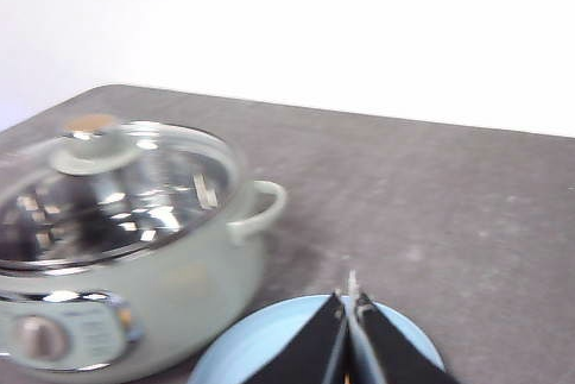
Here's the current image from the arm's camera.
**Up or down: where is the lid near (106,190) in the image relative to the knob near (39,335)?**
up

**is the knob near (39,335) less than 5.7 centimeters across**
yes

